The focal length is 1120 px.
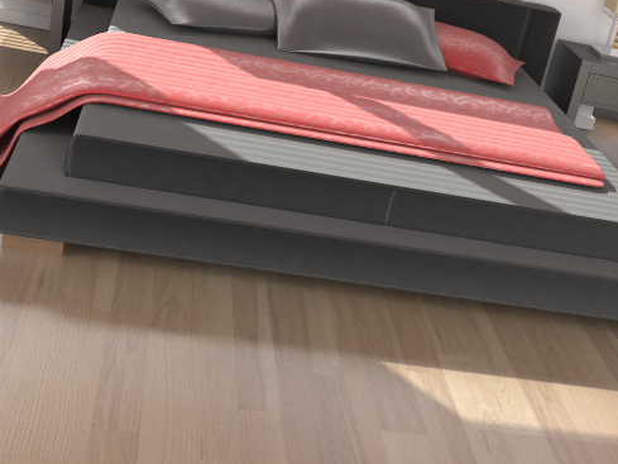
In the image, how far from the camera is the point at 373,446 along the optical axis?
8.34ft

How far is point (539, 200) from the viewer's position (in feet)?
11.3

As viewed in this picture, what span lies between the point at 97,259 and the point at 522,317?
1.26m

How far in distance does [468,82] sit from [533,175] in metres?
1.19

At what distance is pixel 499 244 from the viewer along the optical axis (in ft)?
11.1

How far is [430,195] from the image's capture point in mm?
3319

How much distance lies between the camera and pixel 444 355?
3.03 m

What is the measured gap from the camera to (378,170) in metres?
3.41

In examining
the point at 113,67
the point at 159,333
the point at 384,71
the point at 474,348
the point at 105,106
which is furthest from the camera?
the point at 384,71

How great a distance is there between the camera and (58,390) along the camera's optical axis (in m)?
2.53

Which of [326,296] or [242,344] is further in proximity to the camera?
[326,296]

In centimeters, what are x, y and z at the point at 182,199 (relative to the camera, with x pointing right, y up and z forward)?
(-35, 9, 321)

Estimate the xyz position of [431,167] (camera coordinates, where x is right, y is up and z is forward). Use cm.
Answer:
(39, 20, 354)

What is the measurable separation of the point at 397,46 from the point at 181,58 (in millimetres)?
1032

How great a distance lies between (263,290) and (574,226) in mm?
976

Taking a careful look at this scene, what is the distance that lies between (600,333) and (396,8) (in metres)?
1.91

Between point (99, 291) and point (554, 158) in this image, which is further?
point (554, 158)

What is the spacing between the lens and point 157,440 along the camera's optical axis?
94.9 inches

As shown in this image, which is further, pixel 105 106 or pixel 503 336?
pixel 105 106

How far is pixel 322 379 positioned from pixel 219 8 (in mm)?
2223

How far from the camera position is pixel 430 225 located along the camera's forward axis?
3.35 metres

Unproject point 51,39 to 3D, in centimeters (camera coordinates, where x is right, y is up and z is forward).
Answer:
(-108, 80, 492)

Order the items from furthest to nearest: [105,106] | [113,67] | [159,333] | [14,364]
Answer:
[113,67], [105,106], [159,333], [14,364]
